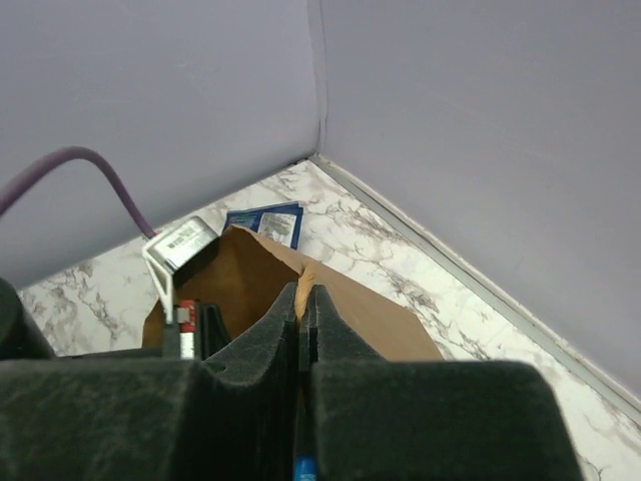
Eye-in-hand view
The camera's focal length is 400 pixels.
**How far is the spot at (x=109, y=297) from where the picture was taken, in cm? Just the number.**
61.8

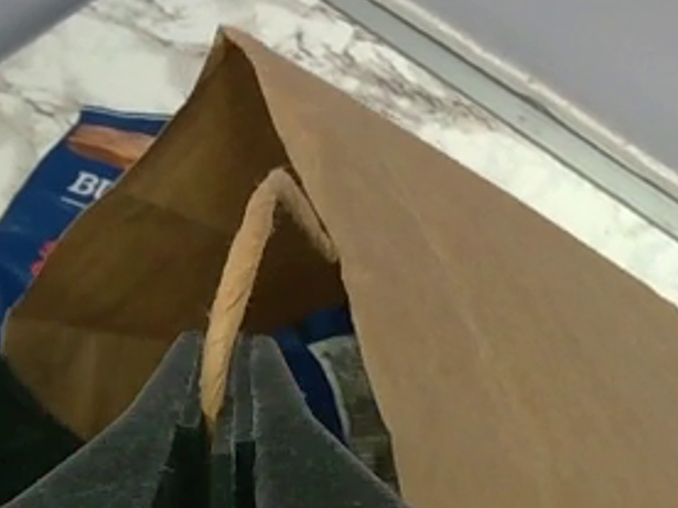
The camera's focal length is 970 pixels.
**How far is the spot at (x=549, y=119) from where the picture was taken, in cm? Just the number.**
64.7

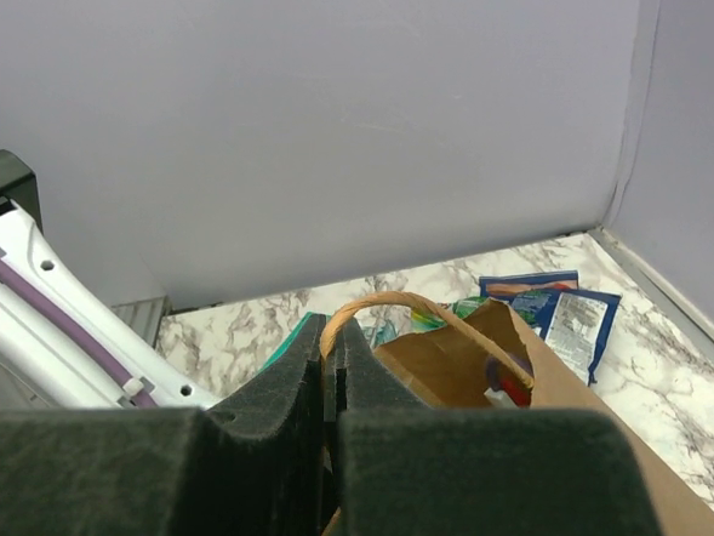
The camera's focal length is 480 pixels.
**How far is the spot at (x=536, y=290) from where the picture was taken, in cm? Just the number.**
62.5

